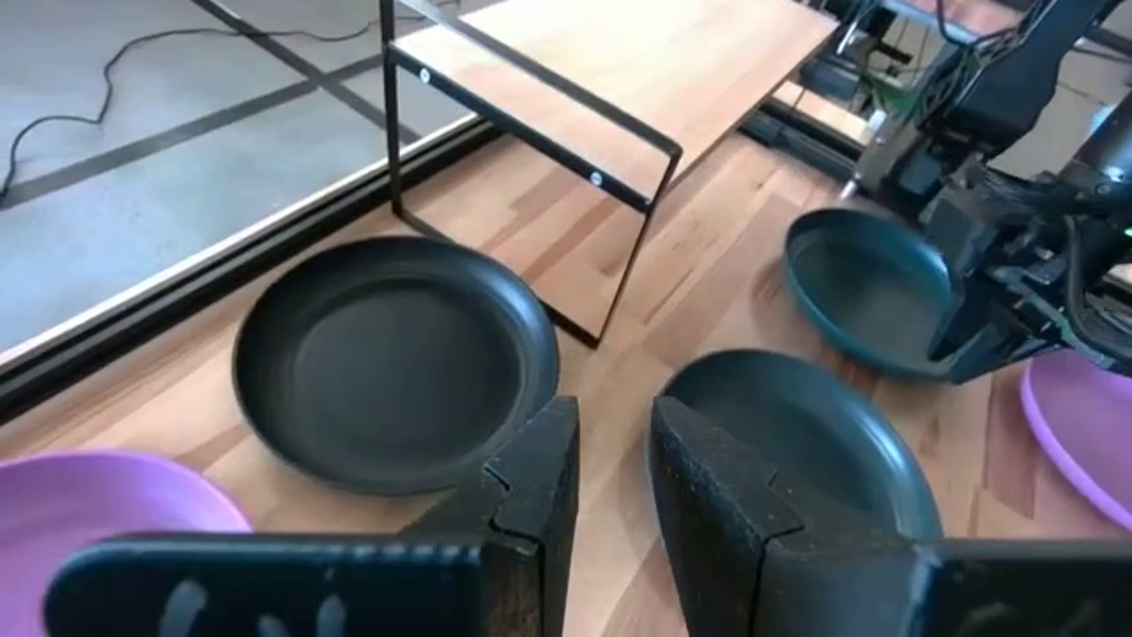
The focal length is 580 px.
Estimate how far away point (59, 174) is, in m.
1.506
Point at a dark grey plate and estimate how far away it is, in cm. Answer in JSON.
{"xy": [780, 404], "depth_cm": 42.3}
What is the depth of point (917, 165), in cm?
60.5
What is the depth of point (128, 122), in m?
1.682
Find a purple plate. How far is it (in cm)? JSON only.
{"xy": [80, 498], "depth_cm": 27.6}
